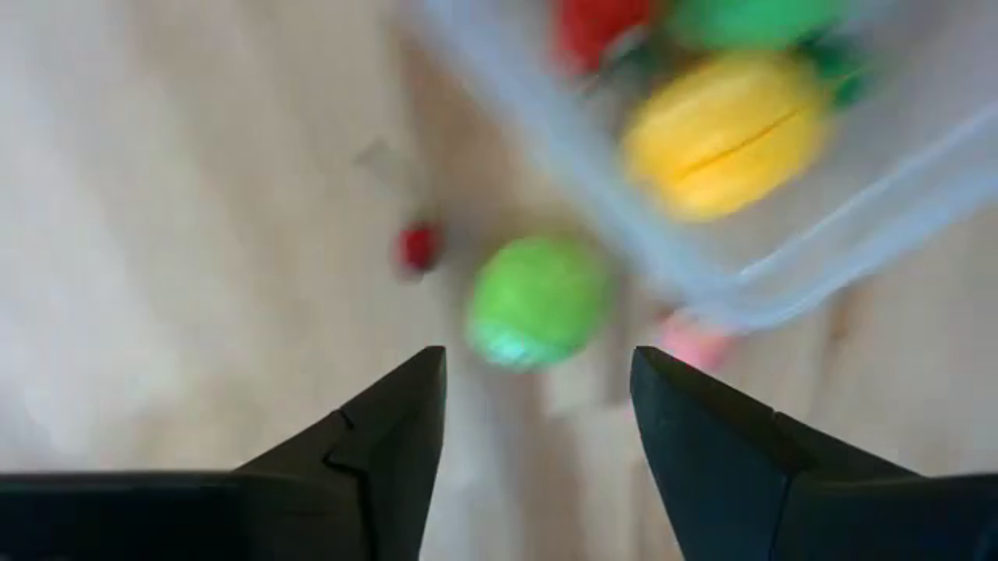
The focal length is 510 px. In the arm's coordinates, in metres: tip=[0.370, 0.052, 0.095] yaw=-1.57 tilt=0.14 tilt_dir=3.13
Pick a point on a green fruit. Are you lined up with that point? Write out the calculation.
Green fruit: at (537, 299)
Going straight down, the gripper lands at: (529, 206)
Offset right in the picture ≈ 0.002 m
Offset up in the picture ≈ -0.023 m
Picture right, in the arm's axes = (cos(yaw), sin(yaw)) = (cos(-1.57), sin(-1.57)) = (0.001, -1.000)
Picture up, in the arm's axes = (-sin(yaw), cos(yaw)) = (1.000, 0.001)
Move = offset right × picture right + offset up × picture up = 0.002 × (0.001, -1.000) + (-0.023) × (1.000, 0.001) = (-0.023, -0.002) m
Goal = tip + move = (0.370, 0.052) + (-0.023, -0.002) = (0.347, 0.050) m
Length of the move = √((-0.023)² + (-0.002)²) = 0.023 m
Lined up (within 0.02 m)? 0.023 ≥ 0.02, so no
